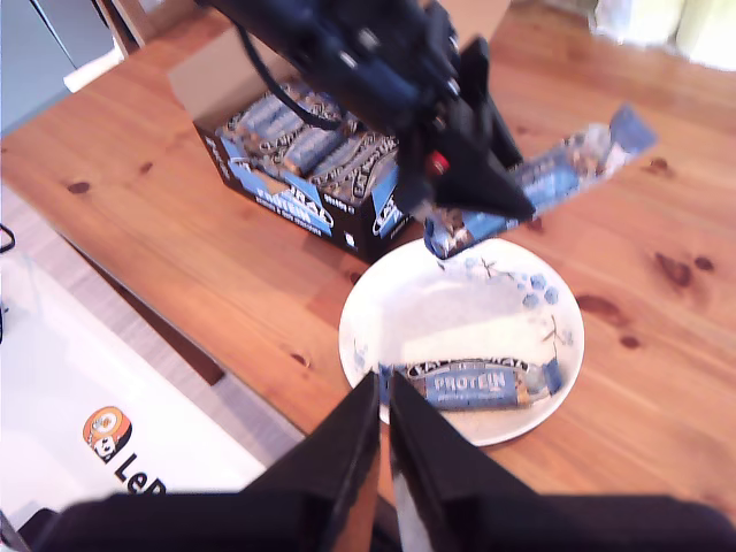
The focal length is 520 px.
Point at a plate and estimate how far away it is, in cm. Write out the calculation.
Position in the image: (491, 301)
Opposite edges: (360, 280), (574, 381)
Span in the image = sqrt((574 - 360)^2 + (381 - 280)^2) = 237 px
Physical span ≈ 19.2 cm
Distance from the camera = focal length * physical span / span in the image = 520 * 19.2 / 237 = 42.1 cm
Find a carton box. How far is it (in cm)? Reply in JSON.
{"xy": [215, 83], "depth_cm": 56.3}
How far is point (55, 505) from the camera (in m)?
0.40
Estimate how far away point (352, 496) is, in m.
0.09
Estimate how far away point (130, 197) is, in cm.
62.8
